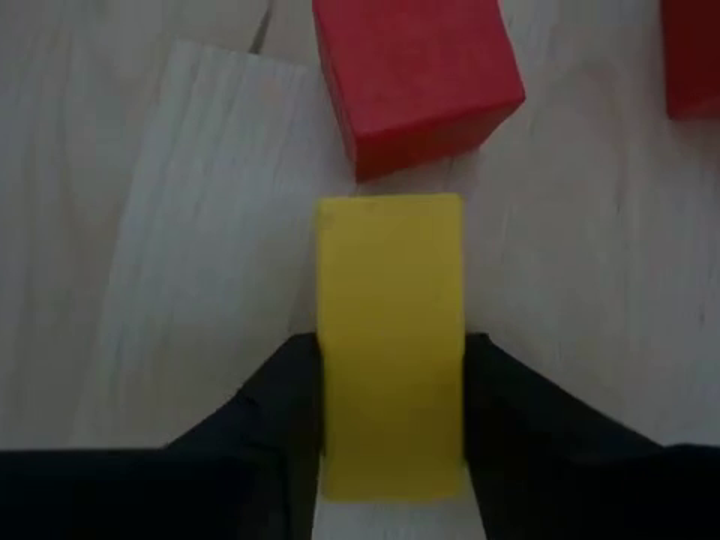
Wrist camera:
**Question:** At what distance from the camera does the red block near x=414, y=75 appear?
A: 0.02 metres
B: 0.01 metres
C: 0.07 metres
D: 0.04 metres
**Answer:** C

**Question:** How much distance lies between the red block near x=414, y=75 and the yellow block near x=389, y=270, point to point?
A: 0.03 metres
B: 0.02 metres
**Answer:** A

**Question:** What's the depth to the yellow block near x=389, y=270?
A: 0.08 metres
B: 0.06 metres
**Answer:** A

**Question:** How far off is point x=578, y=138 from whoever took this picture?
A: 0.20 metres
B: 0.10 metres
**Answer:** B

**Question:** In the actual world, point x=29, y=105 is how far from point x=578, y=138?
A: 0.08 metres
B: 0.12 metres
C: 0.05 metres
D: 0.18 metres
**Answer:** B

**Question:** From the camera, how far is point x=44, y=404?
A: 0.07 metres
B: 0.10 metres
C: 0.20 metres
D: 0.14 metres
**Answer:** B

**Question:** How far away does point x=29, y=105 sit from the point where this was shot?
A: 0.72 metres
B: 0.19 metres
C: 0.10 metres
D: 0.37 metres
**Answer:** C

